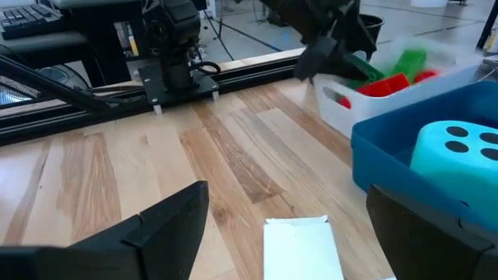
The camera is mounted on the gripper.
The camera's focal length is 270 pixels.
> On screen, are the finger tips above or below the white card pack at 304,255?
above
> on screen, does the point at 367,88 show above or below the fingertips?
above
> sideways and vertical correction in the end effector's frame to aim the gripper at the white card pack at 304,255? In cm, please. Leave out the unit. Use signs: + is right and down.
2.2, 10.3
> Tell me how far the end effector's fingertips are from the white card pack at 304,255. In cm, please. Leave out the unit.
13.1
